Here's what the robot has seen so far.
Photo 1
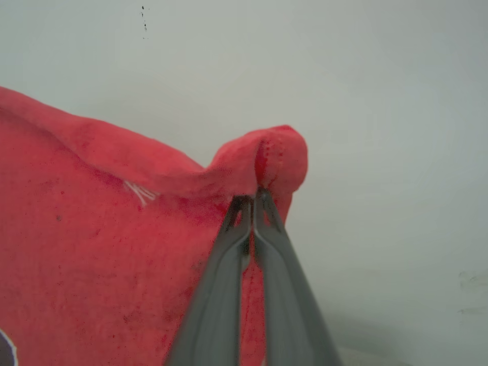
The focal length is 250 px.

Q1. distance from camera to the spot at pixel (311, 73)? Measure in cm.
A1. 35.4 centimetres

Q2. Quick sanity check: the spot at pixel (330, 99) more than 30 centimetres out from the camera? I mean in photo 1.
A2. yes

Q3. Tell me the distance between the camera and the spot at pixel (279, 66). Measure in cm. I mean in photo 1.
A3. 36.2 centimetres

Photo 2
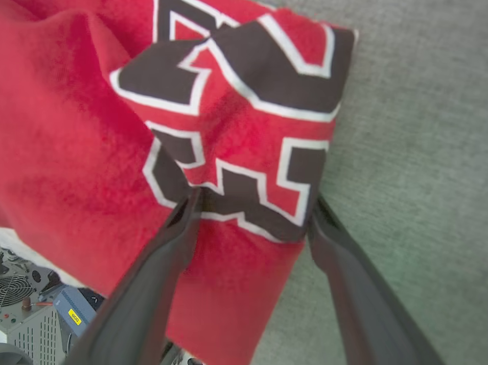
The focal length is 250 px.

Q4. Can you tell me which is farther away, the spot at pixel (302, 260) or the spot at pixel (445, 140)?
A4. the spot at pixel (302, 260)

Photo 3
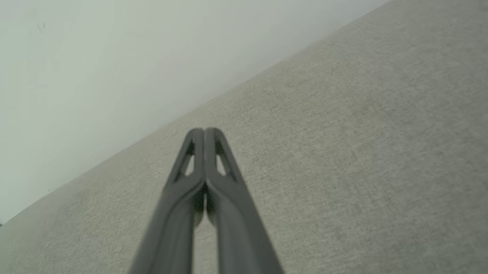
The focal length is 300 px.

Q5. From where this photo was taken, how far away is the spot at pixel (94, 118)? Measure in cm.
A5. 67.2 centimetres

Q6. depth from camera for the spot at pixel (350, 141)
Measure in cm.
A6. 24.8 centimetres

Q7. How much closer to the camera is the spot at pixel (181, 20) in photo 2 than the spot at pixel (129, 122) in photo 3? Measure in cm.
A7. 60.0 centimetres

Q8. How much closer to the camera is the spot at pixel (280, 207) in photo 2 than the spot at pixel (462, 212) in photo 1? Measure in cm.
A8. 29.8 centimetres

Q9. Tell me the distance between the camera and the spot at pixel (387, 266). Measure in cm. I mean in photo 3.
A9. 17.6 centimetres

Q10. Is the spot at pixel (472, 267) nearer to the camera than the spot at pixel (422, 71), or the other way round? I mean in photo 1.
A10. the spot at pixel (422, 71)

